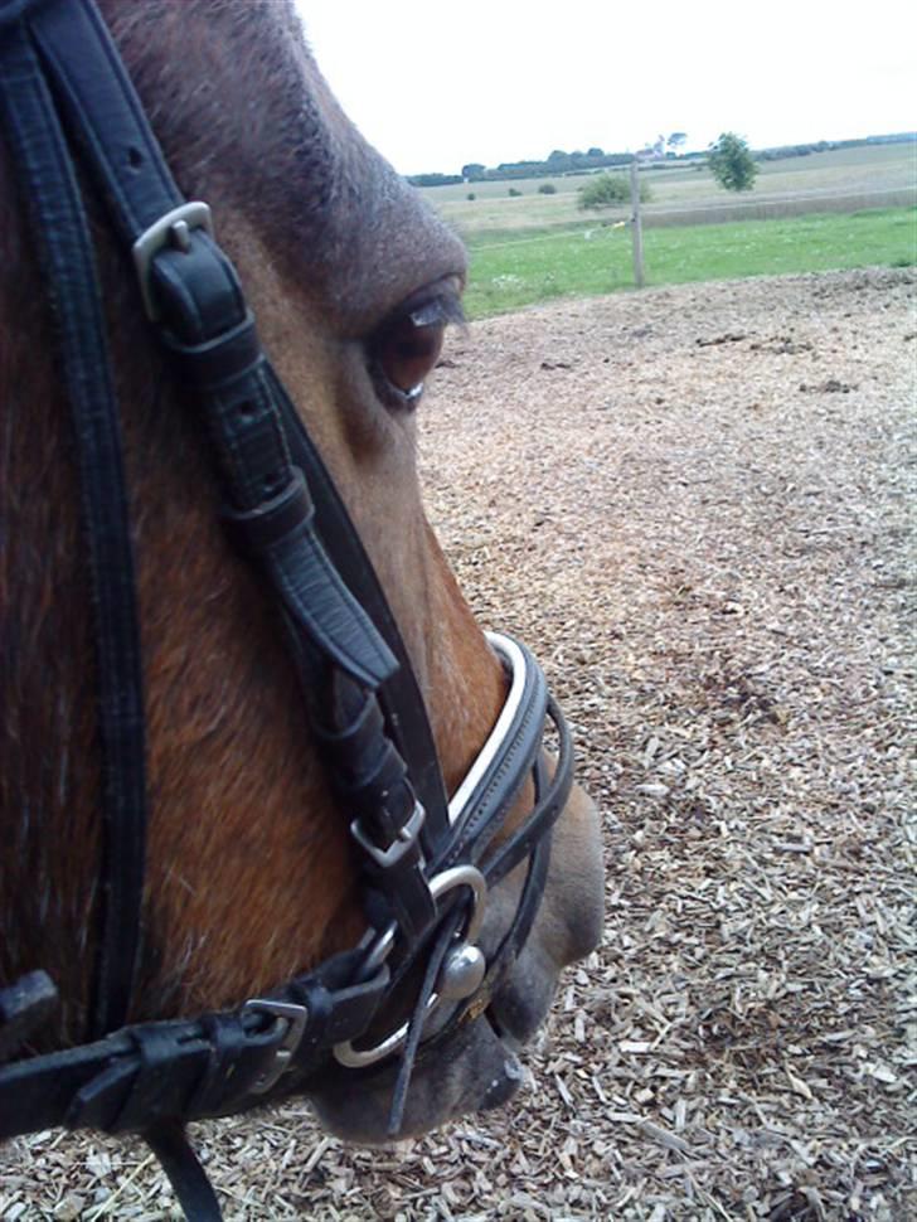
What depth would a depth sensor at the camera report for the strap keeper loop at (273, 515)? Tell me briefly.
Looks like 44.2 cm.

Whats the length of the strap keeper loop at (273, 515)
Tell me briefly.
2.1 cm end to end.

